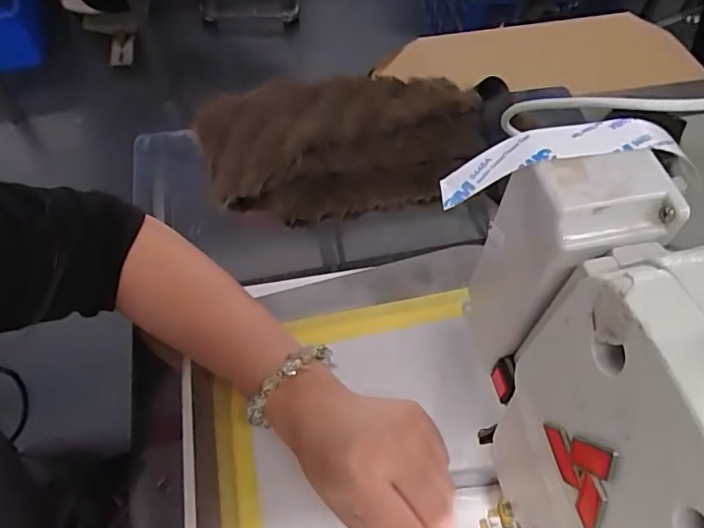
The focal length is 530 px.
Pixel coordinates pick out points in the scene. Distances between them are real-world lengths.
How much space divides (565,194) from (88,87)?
2.018 meters

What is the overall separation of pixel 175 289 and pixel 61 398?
34.1 cm

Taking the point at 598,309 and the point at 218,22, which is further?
the point at 218,22

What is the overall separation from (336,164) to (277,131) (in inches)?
2.33

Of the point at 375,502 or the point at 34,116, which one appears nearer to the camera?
the point at 375,502

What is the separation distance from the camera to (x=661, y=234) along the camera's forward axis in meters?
0.180

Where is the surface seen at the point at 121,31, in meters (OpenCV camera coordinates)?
(-0.782, -0.791, 1.844)

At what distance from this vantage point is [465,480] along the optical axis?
1.181 feet

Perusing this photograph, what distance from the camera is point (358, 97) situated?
49.7 cm

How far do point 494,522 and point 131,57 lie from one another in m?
1.979

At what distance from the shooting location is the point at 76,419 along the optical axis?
602 mm

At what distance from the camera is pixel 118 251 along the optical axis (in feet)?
1.251

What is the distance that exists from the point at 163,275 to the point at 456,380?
0.705 ft

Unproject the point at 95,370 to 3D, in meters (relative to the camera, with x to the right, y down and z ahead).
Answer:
(-0.287, 0.119, 0.608)

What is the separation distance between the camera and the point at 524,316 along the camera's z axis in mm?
225

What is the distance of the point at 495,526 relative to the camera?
13.53 inches

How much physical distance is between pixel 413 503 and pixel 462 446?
0.120 metres

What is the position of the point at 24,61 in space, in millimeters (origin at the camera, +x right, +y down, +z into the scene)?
(-1065, -658, 1777)

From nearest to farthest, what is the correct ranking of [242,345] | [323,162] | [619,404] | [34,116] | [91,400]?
[619,404], [242,345], [323,162], [91,400], [34,116]

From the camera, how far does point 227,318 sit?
1.153 feet

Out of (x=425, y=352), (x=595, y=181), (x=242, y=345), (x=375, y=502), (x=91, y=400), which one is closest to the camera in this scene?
(x=595, y=181)

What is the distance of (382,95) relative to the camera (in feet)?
1.635

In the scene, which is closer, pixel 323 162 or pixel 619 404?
pixel 619 404
